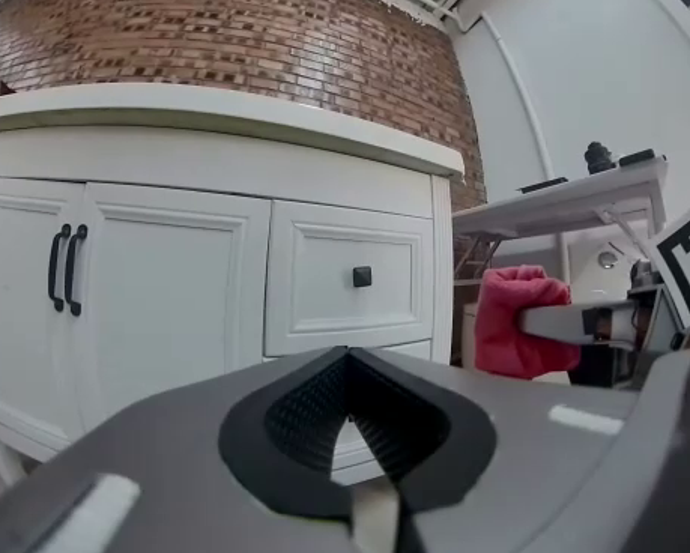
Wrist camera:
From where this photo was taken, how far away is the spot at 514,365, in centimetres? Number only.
17.1
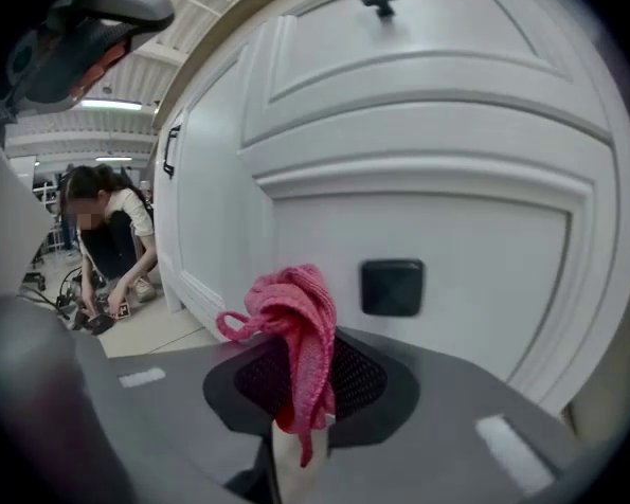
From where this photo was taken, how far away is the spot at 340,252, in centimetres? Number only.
10.5
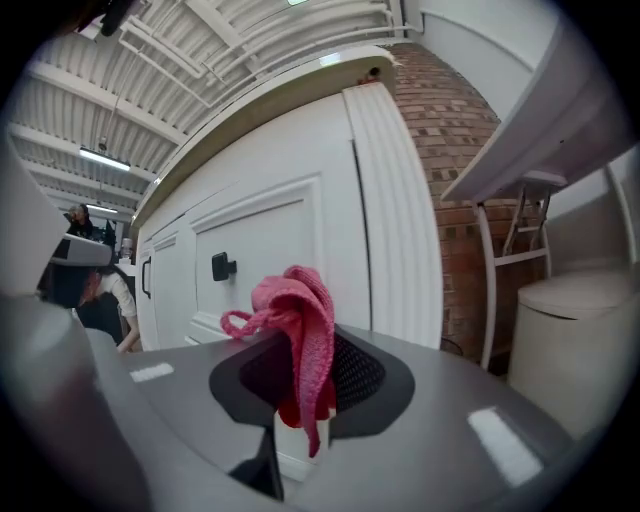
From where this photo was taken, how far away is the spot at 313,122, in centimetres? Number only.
13.8
